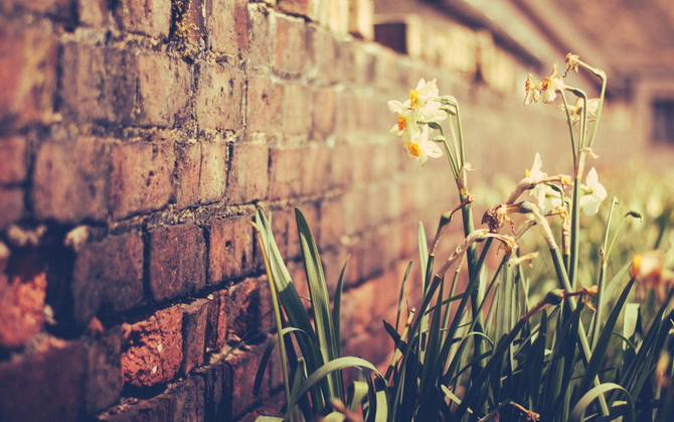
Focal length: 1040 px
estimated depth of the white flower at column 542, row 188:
102.9 centimetres.
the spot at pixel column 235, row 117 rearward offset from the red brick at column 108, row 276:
18.6 centimetres.
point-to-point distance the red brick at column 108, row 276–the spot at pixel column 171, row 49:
22.8 centimetres.
